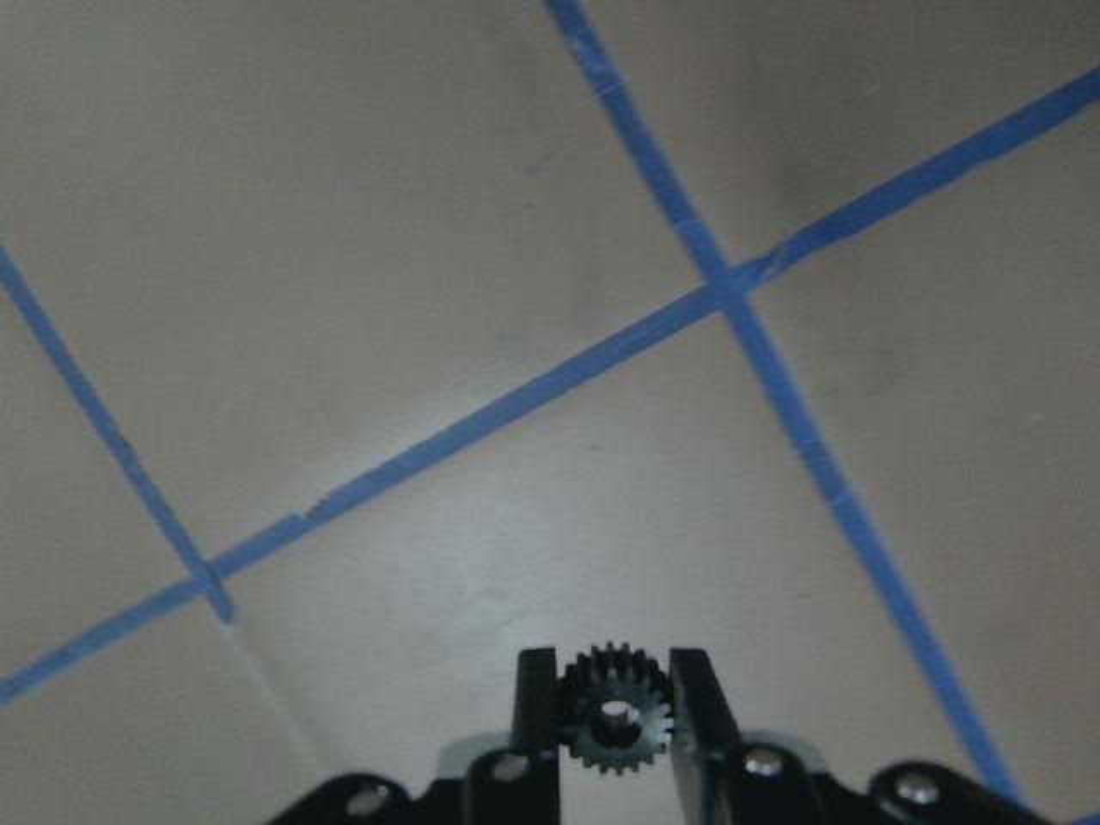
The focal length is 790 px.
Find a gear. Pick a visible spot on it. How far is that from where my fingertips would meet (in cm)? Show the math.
Where the fingertips would meet: at (614, 705), depth ~ 16.0 cm
Gear: at (616, 696), depth ~ 14.2 cm
Forward = object depth - fingertip depth = 14.2 - 16.0 = -1.8 cm
Right of the fingertips ~ -0.1 cm
Down from the fingertips ~ -0.8 cm
Straight-line distance = sqrt(forward**2 + right**2 + down**2) = sqrt((-1.8)**2 + (-0.1)**2 + (-0.8)**2) = 2.0 cm
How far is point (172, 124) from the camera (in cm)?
29.5
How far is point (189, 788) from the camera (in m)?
0.363
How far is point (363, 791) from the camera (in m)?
0.104
